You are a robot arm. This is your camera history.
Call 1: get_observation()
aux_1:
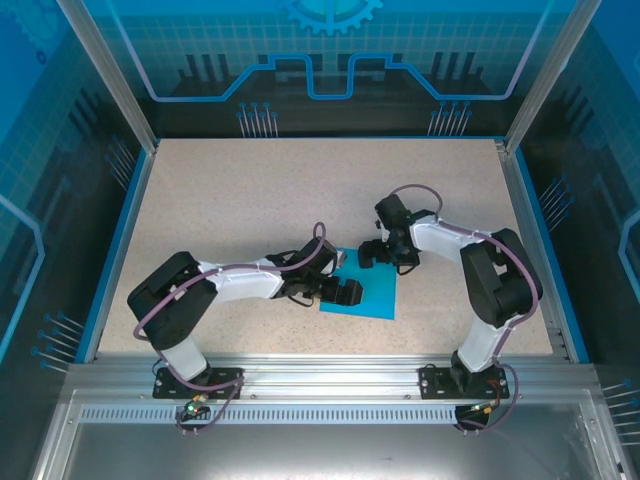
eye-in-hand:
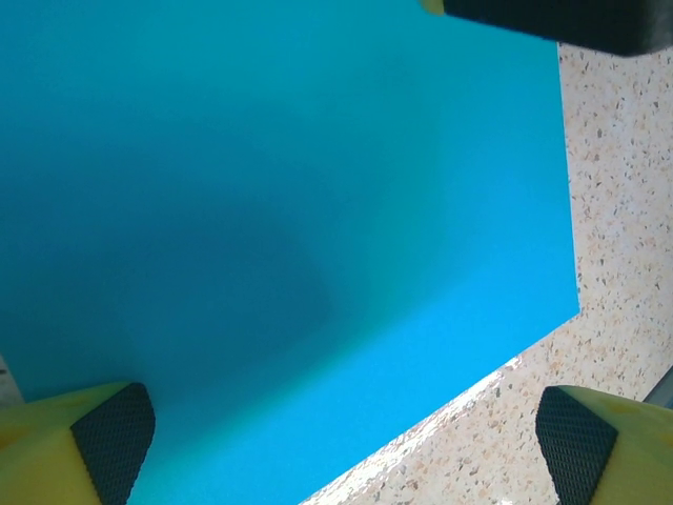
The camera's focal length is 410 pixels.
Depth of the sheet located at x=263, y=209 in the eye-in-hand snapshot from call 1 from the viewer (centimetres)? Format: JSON {"value_cm": 10.4}
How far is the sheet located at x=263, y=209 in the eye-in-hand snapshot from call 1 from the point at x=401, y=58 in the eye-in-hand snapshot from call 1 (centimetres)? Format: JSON {"value_cm": 6.1}
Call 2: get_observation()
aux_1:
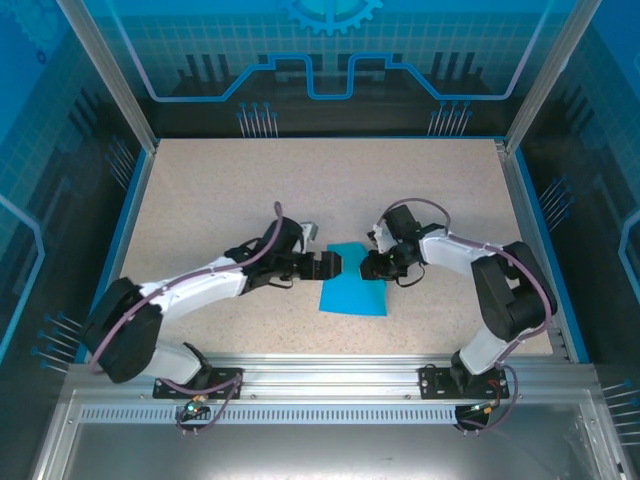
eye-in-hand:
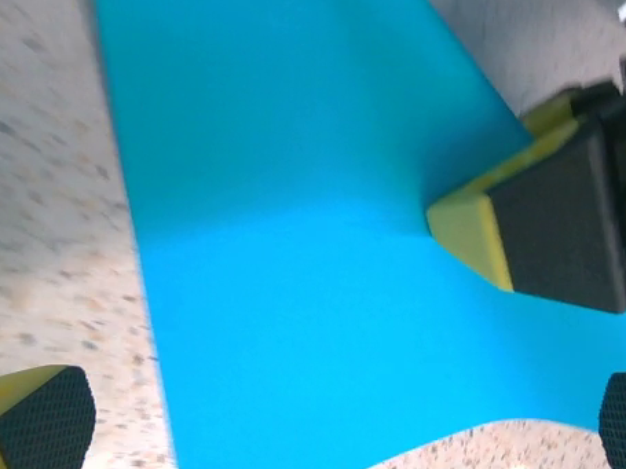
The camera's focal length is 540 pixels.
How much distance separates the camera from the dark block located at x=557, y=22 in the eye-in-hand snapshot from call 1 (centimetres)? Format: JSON {"value_cm": 6.1}
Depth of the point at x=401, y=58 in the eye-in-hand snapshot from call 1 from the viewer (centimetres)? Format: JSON {"value_cm": 11.9}
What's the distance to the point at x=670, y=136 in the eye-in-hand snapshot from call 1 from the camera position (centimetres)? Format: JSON {"value_cm": 20.7}
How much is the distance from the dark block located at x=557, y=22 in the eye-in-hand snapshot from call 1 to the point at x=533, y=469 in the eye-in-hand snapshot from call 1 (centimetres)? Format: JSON {"value_cm": 18.3}
